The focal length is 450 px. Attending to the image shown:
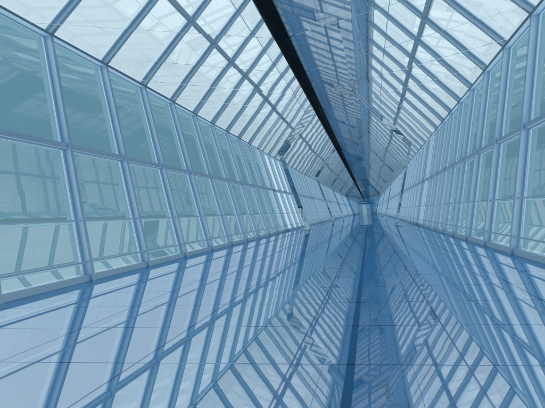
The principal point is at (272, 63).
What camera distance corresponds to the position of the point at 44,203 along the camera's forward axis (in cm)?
3991

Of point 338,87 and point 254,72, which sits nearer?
point 254,72

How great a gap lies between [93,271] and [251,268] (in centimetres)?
260

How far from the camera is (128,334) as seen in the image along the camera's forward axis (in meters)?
3.63

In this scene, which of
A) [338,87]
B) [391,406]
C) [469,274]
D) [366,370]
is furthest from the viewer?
[338,87]

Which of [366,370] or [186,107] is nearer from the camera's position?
[366,370]

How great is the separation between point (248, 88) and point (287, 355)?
27.3 ft

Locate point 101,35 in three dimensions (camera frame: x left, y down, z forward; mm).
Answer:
(3214, -528, 8491)

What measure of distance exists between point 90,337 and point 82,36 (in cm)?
623

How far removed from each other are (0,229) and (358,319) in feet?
154

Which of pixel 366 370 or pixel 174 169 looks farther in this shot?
pixel 174 169

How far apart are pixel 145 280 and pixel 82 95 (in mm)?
39675

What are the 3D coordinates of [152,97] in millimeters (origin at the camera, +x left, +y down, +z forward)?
(10501, 2949, 39425)

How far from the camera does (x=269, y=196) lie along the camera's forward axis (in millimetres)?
37950

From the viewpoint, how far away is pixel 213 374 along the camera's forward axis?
2613 millimetres

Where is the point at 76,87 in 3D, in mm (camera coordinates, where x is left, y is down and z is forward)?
(19145, 2355, 43987)

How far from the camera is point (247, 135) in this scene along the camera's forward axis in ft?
66.5

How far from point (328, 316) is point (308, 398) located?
72.1 inches

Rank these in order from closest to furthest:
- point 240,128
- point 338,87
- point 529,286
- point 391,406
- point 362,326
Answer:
point 391,406 → point 362,326 → point 529,286 → point 338,87 → point 240,128

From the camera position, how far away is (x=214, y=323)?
12.7 ft

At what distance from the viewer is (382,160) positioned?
30095 mm

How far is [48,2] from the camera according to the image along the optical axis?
23.5 ft

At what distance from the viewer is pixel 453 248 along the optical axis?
31.1 feet
